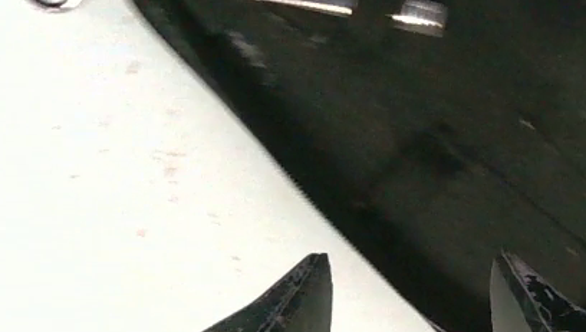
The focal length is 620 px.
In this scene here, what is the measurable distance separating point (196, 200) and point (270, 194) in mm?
30

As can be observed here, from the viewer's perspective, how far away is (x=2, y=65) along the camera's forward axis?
0.878ft

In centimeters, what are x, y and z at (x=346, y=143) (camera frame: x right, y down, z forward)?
(1.9, -0.8, 21.2)

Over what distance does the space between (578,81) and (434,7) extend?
0.170 ft

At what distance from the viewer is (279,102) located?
0.723 feet

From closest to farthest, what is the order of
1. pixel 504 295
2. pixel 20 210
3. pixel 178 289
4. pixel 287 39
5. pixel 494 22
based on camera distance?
pixel 504 295, pixel 494 22, pixel 287 39, pixel 178 289, pixel 20 210

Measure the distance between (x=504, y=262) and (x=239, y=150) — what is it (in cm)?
12.7

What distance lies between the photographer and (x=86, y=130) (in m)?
0.257

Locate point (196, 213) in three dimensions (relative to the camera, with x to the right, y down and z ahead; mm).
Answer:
(-35, 18, 243)

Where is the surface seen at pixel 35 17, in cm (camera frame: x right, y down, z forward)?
(-9.6, -5.6, 25.9)

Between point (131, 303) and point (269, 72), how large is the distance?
110mm

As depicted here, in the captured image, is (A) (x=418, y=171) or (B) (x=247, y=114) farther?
(B) (x=247, y=114)

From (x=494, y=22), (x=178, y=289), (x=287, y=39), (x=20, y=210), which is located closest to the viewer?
(x=494, y=22)

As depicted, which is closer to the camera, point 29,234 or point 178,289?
point 178,289

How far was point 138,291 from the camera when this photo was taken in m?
0.257

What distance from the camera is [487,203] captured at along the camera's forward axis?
19.8 cm

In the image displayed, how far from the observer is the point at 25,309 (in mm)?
279

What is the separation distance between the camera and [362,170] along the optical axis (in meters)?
0.211

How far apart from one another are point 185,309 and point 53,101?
0.312 ft

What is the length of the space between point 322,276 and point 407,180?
0.287 ft

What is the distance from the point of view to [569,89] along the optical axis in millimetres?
185

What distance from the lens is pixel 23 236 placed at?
27.4 cm

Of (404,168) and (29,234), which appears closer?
(404,168)
